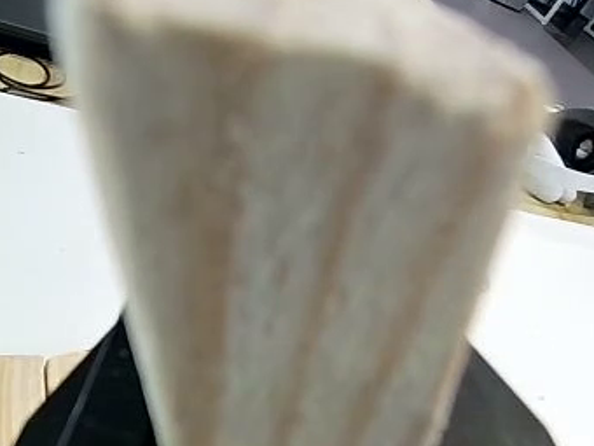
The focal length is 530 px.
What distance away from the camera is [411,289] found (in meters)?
0.046

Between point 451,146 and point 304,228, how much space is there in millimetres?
13

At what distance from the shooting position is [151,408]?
0.055 metres

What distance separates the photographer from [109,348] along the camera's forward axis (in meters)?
0.069

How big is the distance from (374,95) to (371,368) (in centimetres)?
2.5

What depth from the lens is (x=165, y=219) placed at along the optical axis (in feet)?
0.145

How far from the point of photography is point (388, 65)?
0.040m

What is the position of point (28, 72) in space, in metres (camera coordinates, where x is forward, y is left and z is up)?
(0.483, 0.241, 0.134)

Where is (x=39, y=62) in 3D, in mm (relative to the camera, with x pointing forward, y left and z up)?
(499, 240, 149)

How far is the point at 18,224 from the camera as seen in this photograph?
0.346m

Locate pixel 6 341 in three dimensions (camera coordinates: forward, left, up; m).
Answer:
(0.285, 0.160, -0.065)

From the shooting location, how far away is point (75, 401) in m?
0.062

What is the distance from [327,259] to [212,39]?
0.064 feet

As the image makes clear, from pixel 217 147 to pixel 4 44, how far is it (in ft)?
1.778

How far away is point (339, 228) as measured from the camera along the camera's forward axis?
0.044 metres

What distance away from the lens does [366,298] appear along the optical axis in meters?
0.047
